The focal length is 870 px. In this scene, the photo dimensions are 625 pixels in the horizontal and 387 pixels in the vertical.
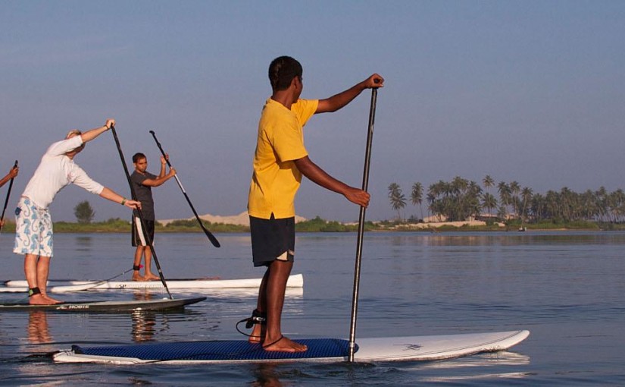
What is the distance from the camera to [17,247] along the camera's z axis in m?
9.41

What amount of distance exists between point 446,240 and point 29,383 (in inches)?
1851

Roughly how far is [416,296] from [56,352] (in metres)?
6.71

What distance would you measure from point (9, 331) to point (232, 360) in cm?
307

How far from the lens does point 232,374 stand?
18.0 feet

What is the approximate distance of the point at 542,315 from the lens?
933cm

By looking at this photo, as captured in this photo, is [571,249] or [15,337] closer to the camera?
[15,337]

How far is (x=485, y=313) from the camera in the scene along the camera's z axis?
9.70m

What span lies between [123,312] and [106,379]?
4379 mm

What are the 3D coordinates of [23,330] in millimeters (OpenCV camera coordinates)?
(-2652, 1256, 7992)

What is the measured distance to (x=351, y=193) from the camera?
571 cm

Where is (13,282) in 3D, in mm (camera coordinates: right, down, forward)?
(-4289, 1276, 12469)

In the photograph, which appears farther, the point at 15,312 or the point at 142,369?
the point at 15,312

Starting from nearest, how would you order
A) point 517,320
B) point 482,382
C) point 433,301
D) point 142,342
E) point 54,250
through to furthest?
1. point 482,382
2. point 142,342
3. point 517,320
4. point 433,301
5. point 54,250

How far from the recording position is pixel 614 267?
18.7 meters

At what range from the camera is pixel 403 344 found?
6277 millimetres

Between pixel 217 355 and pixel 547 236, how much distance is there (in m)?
63.5

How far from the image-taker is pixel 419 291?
41.5 ft

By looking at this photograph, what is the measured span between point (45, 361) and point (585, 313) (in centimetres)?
594

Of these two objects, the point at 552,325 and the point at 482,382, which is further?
the point at 552,325

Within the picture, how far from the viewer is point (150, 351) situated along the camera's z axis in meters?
6.02

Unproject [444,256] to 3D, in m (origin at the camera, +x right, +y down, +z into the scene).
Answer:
(4.03, 1.91, 26.62)

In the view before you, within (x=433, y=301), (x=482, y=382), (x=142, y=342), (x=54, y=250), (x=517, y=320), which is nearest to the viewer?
(x=482, y=382)
